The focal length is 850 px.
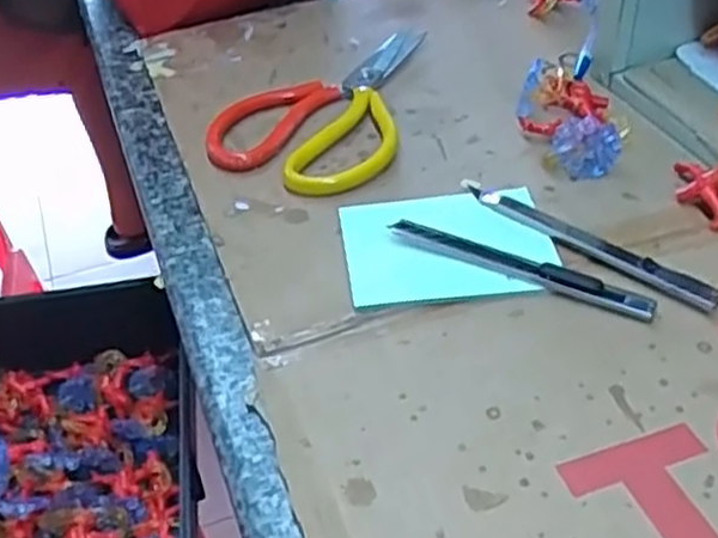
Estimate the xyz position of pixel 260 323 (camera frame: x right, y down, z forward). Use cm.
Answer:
(-4.5, 2.5, 38.6)

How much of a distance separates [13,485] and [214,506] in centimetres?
63.7

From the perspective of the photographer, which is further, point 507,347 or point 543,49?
point 543,49

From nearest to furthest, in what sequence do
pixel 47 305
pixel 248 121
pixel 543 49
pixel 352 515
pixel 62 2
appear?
pixel 352 515 → pixel 248 121 → pixel 543 49 → pixel 47 305 → pixel 62 2

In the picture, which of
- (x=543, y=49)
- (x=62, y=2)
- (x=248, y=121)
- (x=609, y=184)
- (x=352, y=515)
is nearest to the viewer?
(x=352, y=515)

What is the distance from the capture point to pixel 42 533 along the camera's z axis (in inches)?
21.72

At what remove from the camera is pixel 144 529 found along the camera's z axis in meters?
0.566

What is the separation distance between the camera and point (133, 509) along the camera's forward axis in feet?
1.864

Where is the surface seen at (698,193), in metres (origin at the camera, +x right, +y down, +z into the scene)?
(0.172, -0.039, 0.439)

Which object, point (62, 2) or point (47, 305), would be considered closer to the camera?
point (47, 305)

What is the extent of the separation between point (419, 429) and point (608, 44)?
30.6 centimetres

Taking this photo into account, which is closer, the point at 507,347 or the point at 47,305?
the point at 507,347

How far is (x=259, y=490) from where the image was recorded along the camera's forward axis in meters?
0.330

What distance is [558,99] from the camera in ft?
1.663

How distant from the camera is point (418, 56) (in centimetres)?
57.8

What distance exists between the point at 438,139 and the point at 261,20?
21.2 cm

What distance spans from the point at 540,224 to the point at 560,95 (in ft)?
0.394

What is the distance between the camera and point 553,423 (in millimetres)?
342

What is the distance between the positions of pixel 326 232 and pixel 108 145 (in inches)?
36.51

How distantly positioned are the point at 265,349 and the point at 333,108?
0.210m

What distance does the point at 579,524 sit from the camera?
0.309 m

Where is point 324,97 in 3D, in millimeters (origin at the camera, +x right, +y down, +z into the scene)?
(-22, -109, 532)

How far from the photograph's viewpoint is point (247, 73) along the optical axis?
57.4 centimetres
